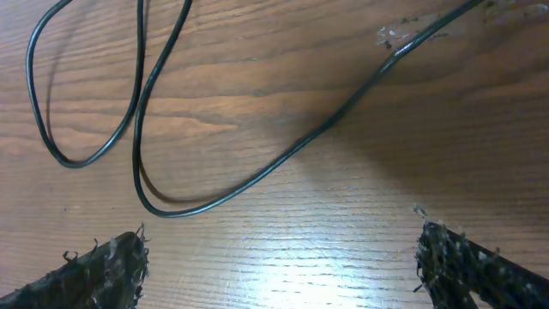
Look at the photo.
1. Point column 265, row 140 vs point column 493, row 198: is the first one nearer the camera? Answer yes or no.
no
2. how far between point column 265, row 140 and point column 104, row 271
around 5.0 inches
3. What's the camera depth reading for point column 104, row 271?
around 3.0 inches
4. Do you think point column 261, row 73 or point column 519, row 218 is closer to the camera?
point column 519, row 218
